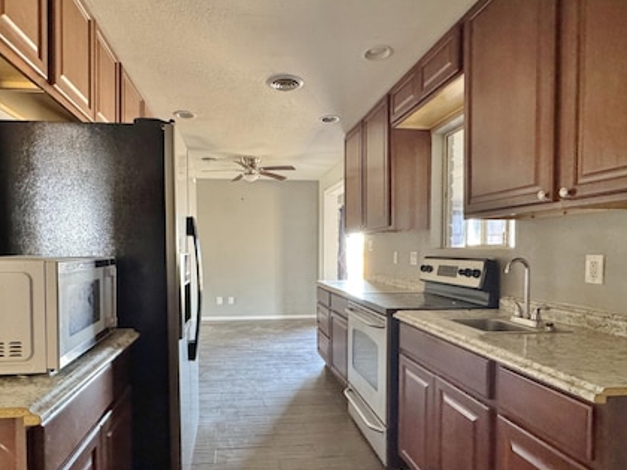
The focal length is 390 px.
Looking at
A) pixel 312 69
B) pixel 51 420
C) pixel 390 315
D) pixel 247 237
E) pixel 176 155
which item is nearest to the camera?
pixel 51 420

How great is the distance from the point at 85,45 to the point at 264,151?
9.56 ft

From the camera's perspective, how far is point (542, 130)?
1.66m

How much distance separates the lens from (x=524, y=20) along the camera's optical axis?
69.0 inches

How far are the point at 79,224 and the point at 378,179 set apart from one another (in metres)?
2.41

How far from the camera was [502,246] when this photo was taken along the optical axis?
7.65 feet

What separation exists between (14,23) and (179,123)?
92.8 inches

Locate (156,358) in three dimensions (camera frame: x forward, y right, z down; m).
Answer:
(1.60, -0.68, 0.54)

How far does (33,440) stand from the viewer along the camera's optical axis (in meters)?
0.81

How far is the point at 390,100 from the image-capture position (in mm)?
3045

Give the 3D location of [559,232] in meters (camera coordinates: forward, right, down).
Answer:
(1.90, 1.08, 0.00)

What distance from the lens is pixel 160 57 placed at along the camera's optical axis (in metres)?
2.38

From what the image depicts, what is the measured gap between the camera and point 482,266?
7.55ft

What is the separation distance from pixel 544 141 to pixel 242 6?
146 centimetres

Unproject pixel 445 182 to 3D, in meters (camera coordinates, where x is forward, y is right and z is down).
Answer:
(3.05, 0.95, -0.37)

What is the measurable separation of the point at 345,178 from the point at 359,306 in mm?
1895

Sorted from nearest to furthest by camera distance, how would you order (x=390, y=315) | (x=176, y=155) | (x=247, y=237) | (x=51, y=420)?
1. (x=51, y=420)
2. (x=176, y=155)
3. (x=390, y=315)
4. (x=247, y=237)

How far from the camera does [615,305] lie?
5.31 feet

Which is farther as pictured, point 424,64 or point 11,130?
point 424,64

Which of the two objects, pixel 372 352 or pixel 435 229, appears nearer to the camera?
pixel 372 352

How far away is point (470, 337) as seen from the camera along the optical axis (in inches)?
60.8

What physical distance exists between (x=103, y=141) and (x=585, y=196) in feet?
6.03
